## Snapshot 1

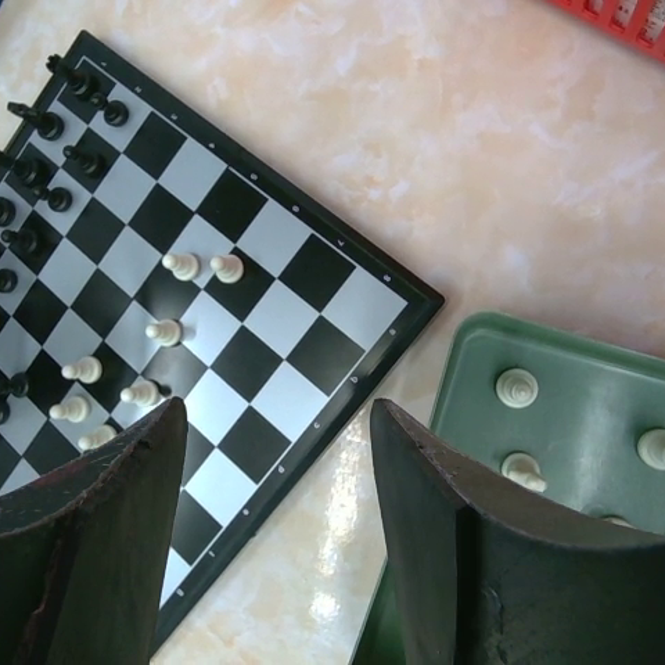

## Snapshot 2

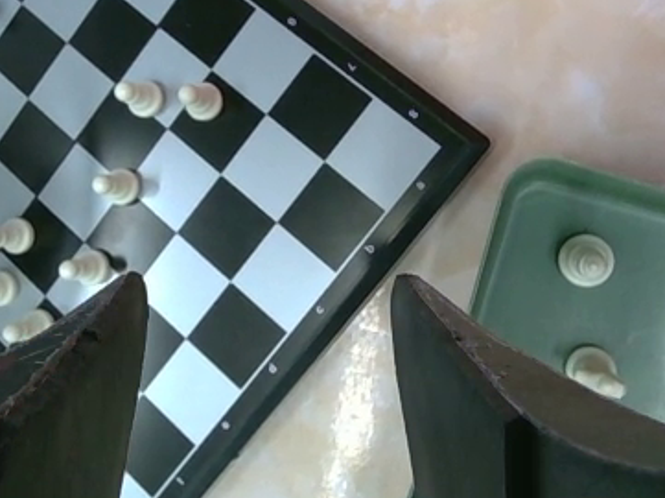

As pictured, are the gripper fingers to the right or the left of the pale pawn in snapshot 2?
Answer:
right
